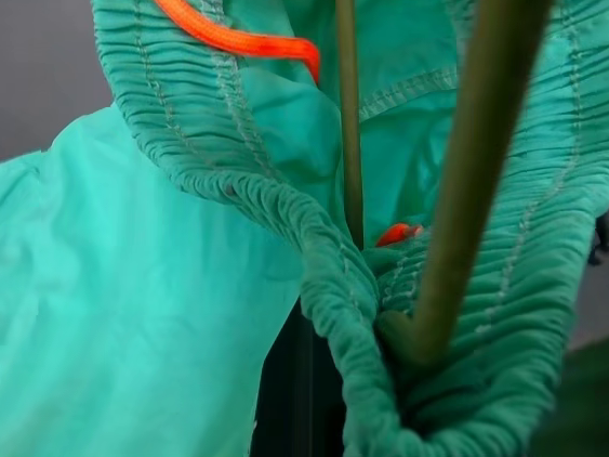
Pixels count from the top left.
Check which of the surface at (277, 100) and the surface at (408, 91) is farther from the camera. the surface at (408, 91)
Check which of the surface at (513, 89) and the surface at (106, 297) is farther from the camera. the surface at (106, 297)
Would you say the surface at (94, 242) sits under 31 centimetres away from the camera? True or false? true
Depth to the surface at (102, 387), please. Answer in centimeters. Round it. ~18 centimetres
